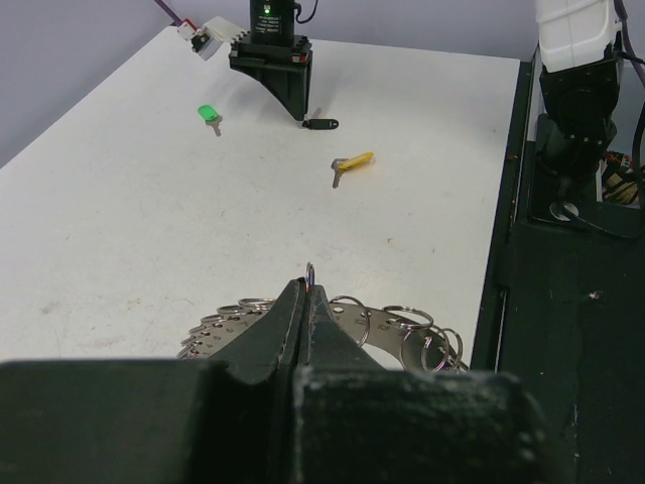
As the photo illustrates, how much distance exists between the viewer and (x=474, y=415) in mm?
31

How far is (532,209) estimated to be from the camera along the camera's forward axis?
449 millimetres

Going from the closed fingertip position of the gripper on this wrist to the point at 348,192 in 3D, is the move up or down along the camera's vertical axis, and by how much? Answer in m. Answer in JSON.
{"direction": "up", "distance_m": 0.085}

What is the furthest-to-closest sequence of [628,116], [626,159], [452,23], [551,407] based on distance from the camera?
[452,23]
[628,116]
[626,159]
[551,407]

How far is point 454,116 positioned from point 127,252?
0.476 m

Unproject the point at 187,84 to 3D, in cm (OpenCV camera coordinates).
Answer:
(-23.0, -28.2, 68.5)

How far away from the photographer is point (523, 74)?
635 millimetres

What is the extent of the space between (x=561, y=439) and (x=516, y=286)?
143 millimetres

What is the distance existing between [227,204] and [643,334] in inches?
18.12

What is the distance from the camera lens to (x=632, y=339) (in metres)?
0.357

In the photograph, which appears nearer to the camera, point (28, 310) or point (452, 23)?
point (28, 310)

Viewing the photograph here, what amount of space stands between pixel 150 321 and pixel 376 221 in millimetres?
272

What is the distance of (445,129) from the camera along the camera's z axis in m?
0.553

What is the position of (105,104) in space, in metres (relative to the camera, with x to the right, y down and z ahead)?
(-0.367, -0.242, 0.668)

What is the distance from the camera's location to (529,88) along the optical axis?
0.598 m

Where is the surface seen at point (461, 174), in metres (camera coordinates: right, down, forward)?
(0.178, -0.090, 0.499)

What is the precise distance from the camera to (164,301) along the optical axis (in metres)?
0.427

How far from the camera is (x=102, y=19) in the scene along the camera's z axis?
27.51 inches

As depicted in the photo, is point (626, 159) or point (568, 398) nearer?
point (568, 398)

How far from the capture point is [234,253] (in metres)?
0.457

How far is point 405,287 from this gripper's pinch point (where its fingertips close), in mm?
279

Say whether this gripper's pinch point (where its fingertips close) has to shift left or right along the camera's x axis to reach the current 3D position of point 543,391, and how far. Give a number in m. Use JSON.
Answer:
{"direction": "right", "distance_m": 0.198}

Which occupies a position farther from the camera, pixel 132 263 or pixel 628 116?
pixel 628 116

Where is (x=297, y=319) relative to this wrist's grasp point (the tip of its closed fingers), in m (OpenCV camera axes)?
(-0.001, 0.002, -0.044)

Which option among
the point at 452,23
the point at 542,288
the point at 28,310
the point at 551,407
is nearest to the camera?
the point at 551,407

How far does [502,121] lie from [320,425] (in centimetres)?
61.2

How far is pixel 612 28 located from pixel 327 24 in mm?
527
